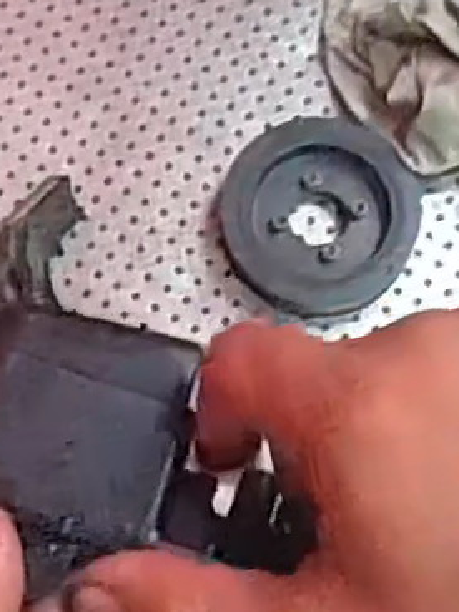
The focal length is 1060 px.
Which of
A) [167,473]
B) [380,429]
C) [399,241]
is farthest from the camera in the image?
[399,241]

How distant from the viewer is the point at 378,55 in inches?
30.73

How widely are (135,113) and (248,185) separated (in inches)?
4.15

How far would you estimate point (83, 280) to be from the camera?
771mm

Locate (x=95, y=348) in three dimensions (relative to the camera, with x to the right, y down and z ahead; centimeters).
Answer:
(-3.5, 1.1, 27.5)

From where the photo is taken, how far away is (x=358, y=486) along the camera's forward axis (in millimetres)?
212

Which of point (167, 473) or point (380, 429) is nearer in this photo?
point (380, 429)

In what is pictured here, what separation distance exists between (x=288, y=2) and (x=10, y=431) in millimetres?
631

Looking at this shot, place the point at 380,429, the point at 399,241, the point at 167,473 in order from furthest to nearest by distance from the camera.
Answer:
the point at 399,241
the point at 167,473
the point at 380,429

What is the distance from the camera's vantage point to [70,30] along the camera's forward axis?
0.824 meters

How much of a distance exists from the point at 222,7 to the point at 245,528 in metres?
0.650

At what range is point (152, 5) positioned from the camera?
32.72 inches

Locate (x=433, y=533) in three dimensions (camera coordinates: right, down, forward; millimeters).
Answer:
(40, 45, 209)

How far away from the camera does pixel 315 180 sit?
0.785 metres

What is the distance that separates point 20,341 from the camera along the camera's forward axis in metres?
0.276

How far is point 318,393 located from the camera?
0.220 m

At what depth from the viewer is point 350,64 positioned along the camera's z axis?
2.621ft

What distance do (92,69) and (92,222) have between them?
124 mm

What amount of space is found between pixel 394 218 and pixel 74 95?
258mm

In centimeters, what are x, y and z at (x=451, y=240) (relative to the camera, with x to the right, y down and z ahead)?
(16.2, -4.8, 79.0)

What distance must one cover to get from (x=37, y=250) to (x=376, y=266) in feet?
0.787

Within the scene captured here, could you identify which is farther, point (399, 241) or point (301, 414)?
point (399, 241)
